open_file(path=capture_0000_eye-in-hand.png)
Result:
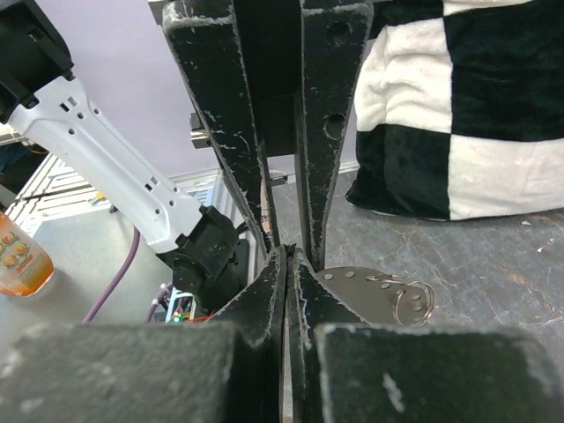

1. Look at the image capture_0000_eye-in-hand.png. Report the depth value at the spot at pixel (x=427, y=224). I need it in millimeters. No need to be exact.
546
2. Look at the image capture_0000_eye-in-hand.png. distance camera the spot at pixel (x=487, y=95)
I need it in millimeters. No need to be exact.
420
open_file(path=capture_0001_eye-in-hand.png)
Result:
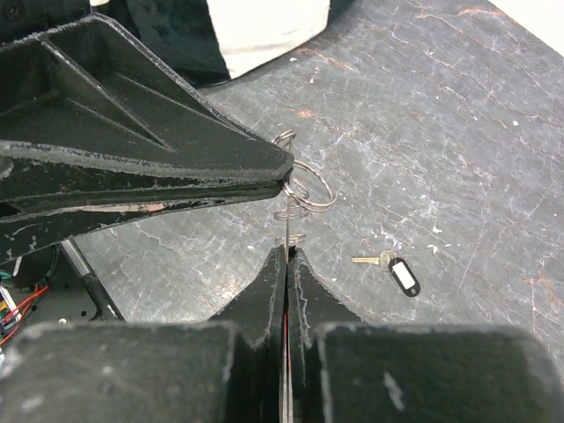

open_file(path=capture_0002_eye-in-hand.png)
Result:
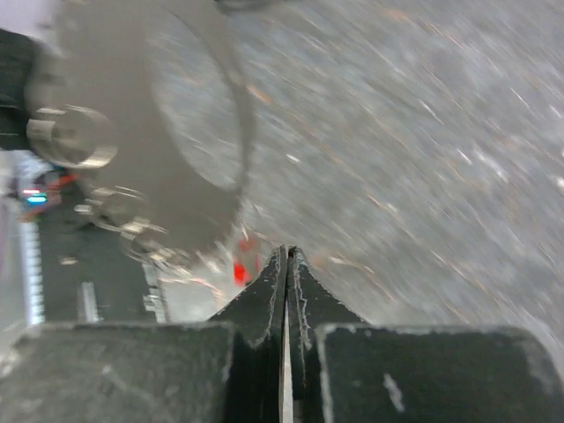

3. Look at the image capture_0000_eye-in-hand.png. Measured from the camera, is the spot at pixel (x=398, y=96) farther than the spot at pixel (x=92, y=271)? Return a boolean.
false
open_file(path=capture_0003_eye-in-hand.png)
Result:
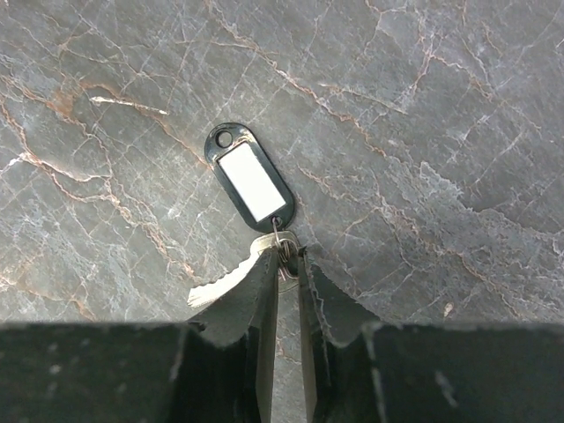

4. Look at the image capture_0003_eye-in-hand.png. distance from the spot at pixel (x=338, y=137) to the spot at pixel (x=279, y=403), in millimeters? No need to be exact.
115
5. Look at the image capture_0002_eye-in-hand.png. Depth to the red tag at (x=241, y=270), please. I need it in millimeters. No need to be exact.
327
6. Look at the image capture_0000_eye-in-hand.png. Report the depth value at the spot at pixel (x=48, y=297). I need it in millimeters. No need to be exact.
625
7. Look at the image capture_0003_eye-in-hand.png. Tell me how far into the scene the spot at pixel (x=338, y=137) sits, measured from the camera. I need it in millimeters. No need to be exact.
152
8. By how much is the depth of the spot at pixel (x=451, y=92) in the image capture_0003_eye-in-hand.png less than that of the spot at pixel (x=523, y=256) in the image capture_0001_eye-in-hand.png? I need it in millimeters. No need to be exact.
301
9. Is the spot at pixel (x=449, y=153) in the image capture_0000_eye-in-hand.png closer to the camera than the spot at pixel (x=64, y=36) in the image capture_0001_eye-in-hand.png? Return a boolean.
false
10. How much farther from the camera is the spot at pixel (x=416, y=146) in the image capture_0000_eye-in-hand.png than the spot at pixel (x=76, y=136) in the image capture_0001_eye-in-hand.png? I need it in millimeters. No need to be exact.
393
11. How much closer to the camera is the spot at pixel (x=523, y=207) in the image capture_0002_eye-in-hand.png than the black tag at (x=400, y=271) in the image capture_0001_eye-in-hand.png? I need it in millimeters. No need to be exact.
154
